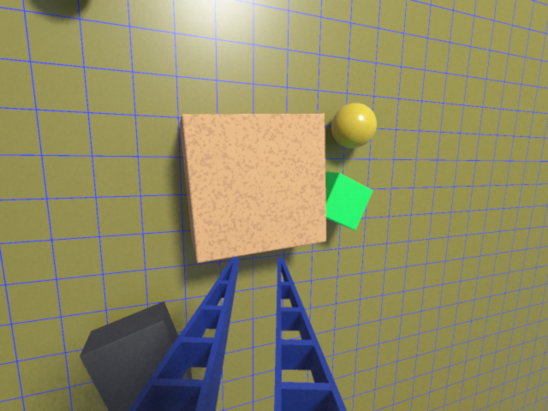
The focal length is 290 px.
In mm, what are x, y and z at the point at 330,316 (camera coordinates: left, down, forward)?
(-68, 133, 345)

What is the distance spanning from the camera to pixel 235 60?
26.2cm

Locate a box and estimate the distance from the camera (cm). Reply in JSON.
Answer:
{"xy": [253, 181], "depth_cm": 22.3}

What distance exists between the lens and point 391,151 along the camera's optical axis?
33.6 cm

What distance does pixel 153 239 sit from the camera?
26.3cm

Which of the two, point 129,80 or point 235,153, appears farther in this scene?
point 129,80

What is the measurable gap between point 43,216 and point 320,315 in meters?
0.29

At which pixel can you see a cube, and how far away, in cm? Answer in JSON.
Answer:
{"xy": [345, 199], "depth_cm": 27.4}

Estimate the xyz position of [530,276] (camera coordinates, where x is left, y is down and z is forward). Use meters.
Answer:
(-0.419, 0.115, 0.469)

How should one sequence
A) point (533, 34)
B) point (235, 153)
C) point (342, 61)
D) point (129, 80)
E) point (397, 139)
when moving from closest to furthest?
point (235, 153) → point (129, 80) → point (342, 61) → point (397, 139) → point (533, 34)

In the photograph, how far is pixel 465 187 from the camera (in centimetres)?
38.6

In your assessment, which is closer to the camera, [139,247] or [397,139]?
[139,247]

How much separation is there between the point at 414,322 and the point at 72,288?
40.6 centimetres

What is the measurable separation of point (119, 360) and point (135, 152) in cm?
17.2

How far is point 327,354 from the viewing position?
0.35 meters

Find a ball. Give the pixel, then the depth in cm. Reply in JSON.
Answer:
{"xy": [354, 125], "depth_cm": 26.8}

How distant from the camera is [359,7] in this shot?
294 mm

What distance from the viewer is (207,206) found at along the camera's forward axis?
214 mm

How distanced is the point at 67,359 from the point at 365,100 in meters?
0.38

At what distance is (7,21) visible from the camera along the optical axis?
8.09 inches
